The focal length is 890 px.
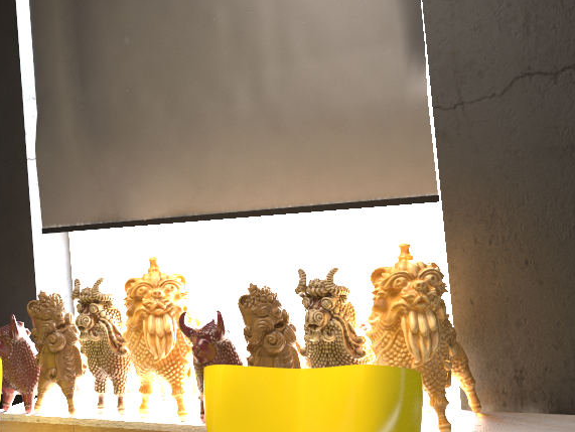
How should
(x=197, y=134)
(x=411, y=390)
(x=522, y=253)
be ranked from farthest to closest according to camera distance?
(x=197, y=134)
(x=522, y=253)
(x=411, y=390)

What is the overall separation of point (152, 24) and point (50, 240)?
1.36 meters

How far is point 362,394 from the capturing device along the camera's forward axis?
242 centimetres

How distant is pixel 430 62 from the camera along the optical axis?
3387 millimetres

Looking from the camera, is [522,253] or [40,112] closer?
[522,253]

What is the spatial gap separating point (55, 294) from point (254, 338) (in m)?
1.10

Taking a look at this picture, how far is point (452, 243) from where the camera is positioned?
3.39 m

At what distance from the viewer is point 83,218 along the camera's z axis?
454 cm

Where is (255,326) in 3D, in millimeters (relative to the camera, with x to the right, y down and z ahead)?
(-119, 402, 3278)

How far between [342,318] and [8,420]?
5.56ft

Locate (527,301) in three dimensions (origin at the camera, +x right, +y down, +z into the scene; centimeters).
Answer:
(86, 31, 327)

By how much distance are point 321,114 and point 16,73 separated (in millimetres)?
1850

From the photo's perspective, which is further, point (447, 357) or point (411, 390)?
point (447, 357)

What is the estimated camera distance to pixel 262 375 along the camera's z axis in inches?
102

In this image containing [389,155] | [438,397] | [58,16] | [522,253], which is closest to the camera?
[438,397]

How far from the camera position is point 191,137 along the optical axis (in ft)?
13.7

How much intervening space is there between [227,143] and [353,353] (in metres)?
1.32

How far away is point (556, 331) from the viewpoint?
3225 mm

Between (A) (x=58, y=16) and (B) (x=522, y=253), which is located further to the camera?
(A) (x=58, y=16)

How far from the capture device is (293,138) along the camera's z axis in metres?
3.92

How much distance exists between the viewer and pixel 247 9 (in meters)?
4.02

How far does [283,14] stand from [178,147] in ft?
2.66

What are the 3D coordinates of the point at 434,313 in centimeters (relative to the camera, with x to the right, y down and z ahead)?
(48, 32, 298)
